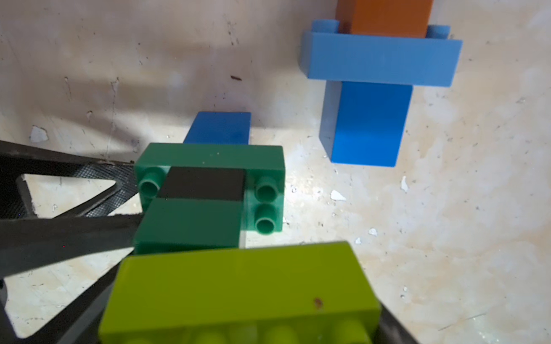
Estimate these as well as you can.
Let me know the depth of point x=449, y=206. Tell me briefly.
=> 199mm.
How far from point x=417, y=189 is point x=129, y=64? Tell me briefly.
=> That's roughly 191mm.
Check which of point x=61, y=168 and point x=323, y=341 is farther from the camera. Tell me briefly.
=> Point x=61, y=168 sits farther back.
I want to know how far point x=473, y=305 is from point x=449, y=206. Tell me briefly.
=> My estimate is 83mm.
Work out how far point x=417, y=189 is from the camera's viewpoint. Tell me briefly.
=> Maybe 193mm.
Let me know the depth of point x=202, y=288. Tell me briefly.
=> Somewhere near 72mm.
